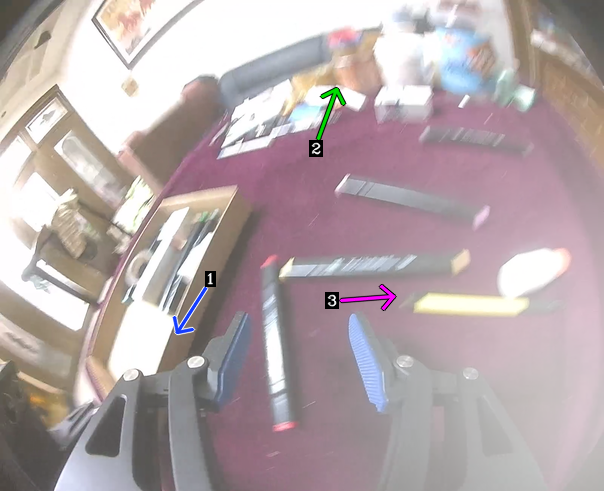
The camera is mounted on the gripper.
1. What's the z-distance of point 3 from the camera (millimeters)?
164
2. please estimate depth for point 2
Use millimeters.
392
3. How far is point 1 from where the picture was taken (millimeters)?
193
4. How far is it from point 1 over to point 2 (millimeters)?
503
